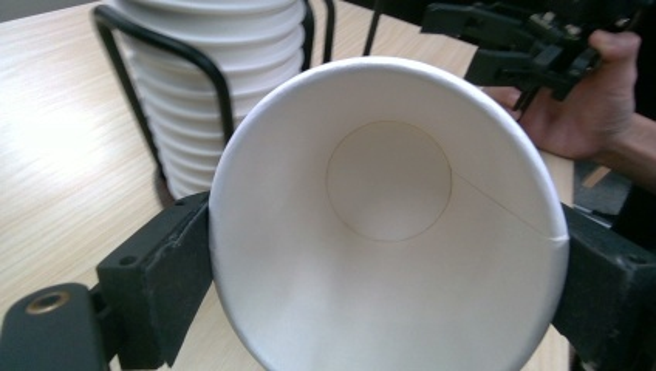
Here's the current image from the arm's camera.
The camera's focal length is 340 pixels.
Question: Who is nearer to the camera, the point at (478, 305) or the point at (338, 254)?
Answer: Of the two, the point at (478, 305) and the point at (338, 254), the one nearest the camera is the point at (478, 305).

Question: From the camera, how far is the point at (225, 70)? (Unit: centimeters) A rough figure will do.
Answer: The z-distance from the camera to the point at (225, 70) is 14 centimetres.

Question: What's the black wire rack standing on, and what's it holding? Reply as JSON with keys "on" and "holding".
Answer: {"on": "light wooden table", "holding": "stack of white cups"}

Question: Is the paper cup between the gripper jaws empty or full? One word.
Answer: Empty

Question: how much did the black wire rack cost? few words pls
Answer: Can't tell from the photo.

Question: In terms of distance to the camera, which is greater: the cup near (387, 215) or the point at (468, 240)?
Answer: Between the cup near (387, 215) and the point at (468, 240), the one lying at greater depth is the cup near (387, 215).

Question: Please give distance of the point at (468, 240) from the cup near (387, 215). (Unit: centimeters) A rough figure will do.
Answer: The distance of the point at (468, 240) from the cup near (387, 215) is about 3 centimetres.

